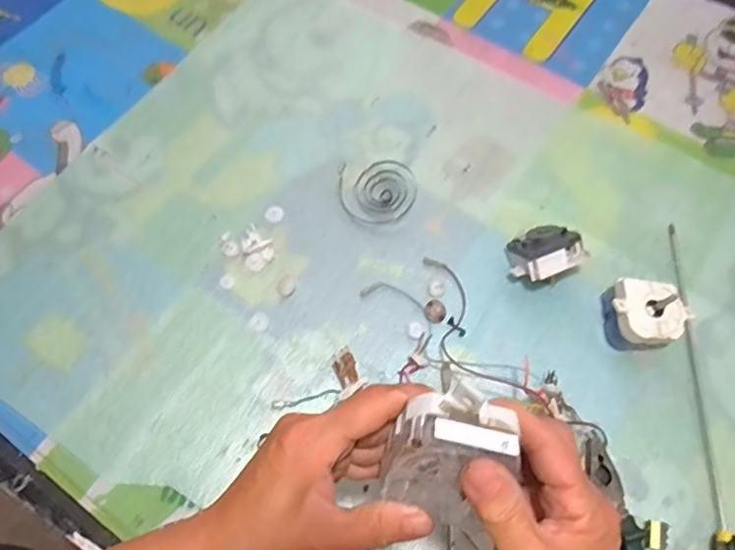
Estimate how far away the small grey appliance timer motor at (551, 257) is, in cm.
56.3
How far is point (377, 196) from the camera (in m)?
0.611
